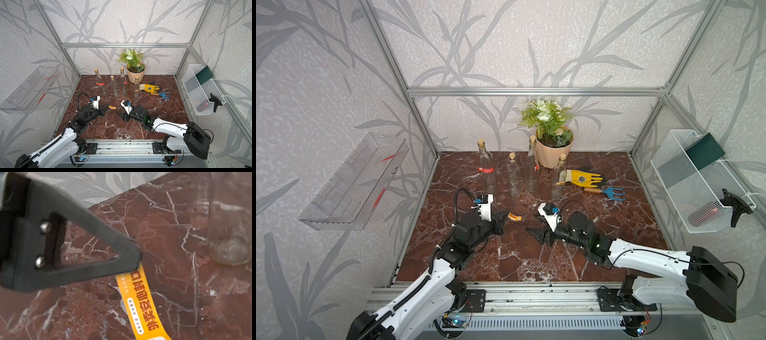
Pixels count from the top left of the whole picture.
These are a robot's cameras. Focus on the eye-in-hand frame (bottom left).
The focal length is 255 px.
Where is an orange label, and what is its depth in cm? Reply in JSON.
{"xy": [146, 313], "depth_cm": 17.7}
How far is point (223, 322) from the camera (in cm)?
33.5
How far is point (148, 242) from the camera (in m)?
0.49
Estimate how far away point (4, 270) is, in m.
0.16
